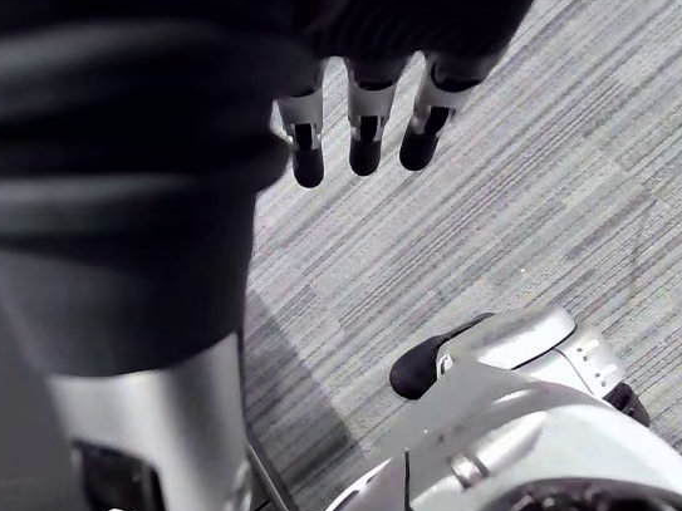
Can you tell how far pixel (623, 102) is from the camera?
56.4 cm.

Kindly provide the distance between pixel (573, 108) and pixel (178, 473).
67.7 cm.

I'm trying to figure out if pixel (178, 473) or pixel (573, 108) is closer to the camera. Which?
Pixel (178, 473).

